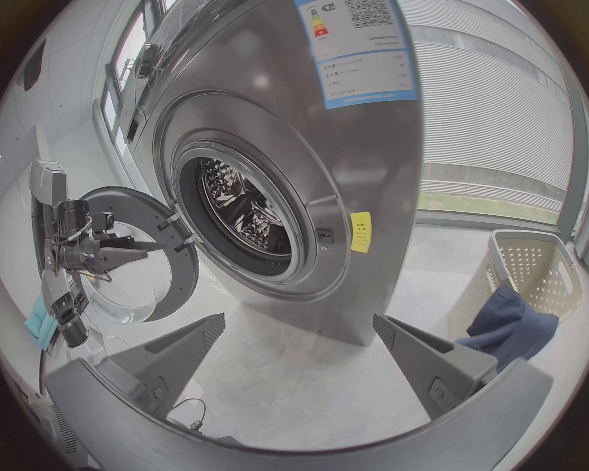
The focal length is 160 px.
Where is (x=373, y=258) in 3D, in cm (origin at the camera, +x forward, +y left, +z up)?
(18.2, -9.6, -2.9)

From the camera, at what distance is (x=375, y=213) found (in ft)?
0.472

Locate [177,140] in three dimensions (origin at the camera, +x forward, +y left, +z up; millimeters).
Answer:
(202, 193, 157)

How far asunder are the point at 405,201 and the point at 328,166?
76mm

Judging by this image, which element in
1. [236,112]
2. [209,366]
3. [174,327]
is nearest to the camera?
[236,112]

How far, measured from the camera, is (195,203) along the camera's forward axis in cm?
35.9

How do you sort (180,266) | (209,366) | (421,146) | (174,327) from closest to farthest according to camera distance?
1. (421,146)
2. (180,266)
3. (209,366)
4. (174,327)

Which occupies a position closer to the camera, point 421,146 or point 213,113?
point 421,146

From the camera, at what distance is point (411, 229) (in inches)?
5.45

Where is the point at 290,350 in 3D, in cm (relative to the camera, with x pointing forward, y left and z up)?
(48.7, 1.6, -40.9)

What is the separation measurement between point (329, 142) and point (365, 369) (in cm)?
58.6

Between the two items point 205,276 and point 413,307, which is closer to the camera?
point 413,307

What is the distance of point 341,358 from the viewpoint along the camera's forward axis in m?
0.426

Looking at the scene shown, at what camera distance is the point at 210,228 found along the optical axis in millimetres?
407

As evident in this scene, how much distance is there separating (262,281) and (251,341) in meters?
0.338

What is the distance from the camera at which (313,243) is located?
220 mm

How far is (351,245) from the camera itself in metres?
0.185

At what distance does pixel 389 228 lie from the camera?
0.147m

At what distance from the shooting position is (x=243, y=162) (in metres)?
0.177

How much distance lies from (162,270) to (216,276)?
0.759 ft

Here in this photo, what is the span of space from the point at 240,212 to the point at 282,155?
0.453 m

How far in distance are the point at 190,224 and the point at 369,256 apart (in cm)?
41.9
